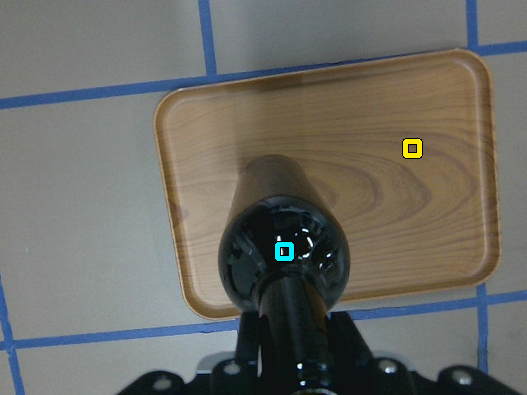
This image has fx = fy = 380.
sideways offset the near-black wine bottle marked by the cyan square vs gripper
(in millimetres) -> 4mm to the left
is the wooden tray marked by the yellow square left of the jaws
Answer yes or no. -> no
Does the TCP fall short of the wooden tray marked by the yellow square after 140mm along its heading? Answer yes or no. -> yes
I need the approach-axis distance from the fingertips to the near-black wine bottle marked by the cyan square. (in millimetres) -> 24mm
